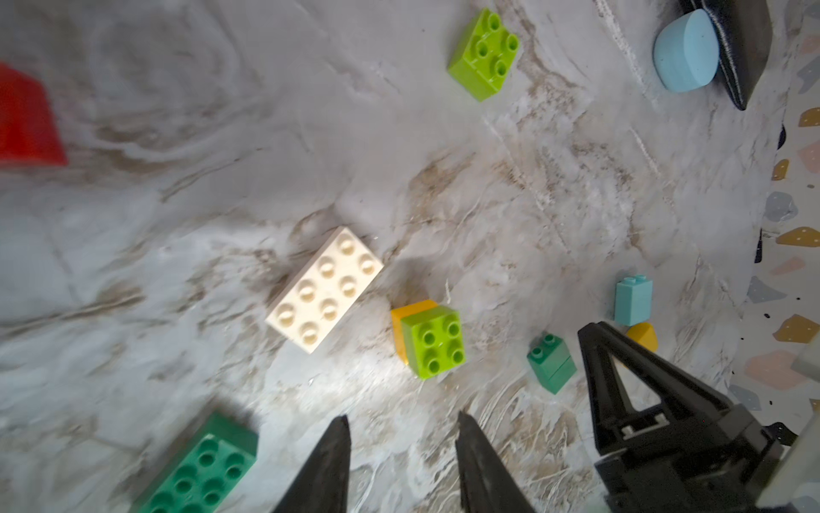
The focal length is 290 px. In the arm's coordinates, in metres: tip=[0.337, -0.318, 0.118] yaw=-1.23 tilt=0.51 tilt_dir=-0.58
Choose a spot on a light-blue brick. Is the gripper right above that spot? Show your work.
Light-blue brick: at (633, 291)
Spot straight below the gripper: (341, 324)
Offset right in the picture: about 0.274 m
Offset up in the picture: about -0.004 m
Picture right, in the arm's axes = (cos(yaw), sin(yaw)) = (cos(-1.23), sin(-1.23)) = (0.334, -0.942)
Picture up, in the arm's axes = (-sin(yaw), cos(yaw)) = (0.942, 0.334)
Move = offset right * picture right + offset up * picture up = 0.274 * (0.334, -0.942) + (-0.004) * (0.942, 0.334) = (0.088, -0.259) m
Target = tip + move = (0.337, -0.318) + (0.088, -0.259) = (0.425, -0.577) m
Distance to move = sqrt(0.088^2 + (-0.259)^2) = 0.274 m
Lined up (within 0.02 m)? 0.274 >= 0.02, so no
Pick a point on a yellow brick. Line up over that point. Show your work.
Yellow brick: at (428, 303)
Spot straight below the gripper: (341, 324)
Offset right in the picture: about 0.056 m
Offset up in the picture: about 0.010 m
Picture right, in the arm's axes = (cos(yaw), sin(yaw)) = (cos(-1.23), sin(-1.23)) = (0.334, -0.942)
Picture up, in the arm's axes = (-sin(yaw), cos(yaw)) = (0.942, 0.334)
Move = offset right * picture right + offset up * picture up = 0.056 * (0.334, -0.942) + 0.010 * (0.942, 0.334) = (0.028, -0.049) m
Target = tip + move = (0.337, -0.318) + (0.028, -0.049) = (0.365, -0.367) m
Distance to move = sqrt(0.028^2 + (-0.049)^2) = 0.056 m
Already lined up (within 0.02 m)? 0.056 >= 0.02, so no
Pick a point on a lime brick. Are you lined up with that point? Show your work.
Lime brick: at (482, 59)
Spot straight below the gripper: (341, 324)
Offset right in the picture: about 0.084 m
Offset up in the picture: about 0.150 m
Picture right, in the arm's axes = (cos(yaw), sin(yaw)) = (cos(-1.23), sin(-1.23)) = (0.334, -0.942)
Picture up, in the arm's axes = (-sin(yaw), cos(yaw)) = (0.942, 0.334)
Move = offset right * picture right + offset up * picture up = 0.084 * (0.334, -0.942) + 0.150 * (0.942, 0.334) = (0.169, -0.029) m
Target = tip + move = (0.337, -0.318) + (0.169, -0.029) = (0.506, -0.347) m
Distance to move = sqrt(0.169^2 + (-0.029)^2) = 0.171 m
Lined up (within 0.02 m)? 0.171 >= 0.02, so no
